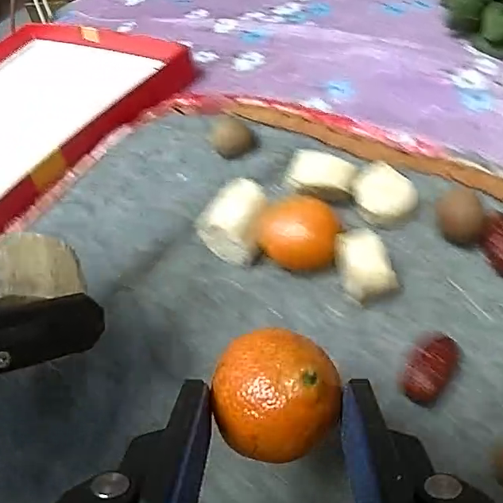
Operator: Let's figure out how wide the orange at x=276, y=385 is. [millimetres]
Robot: 31 mm.
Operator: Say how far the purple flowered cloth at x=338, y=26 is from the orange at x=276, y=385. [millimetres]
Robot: 345 mm.
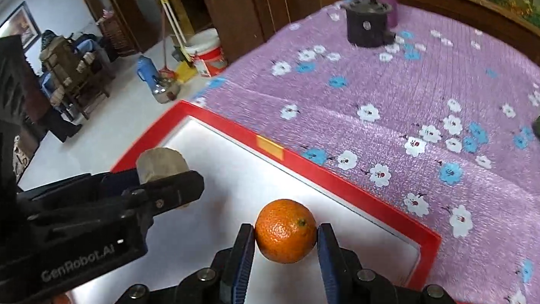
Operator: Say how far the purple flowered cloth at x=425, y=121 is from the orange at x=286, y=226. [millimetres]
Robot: 177 mm.
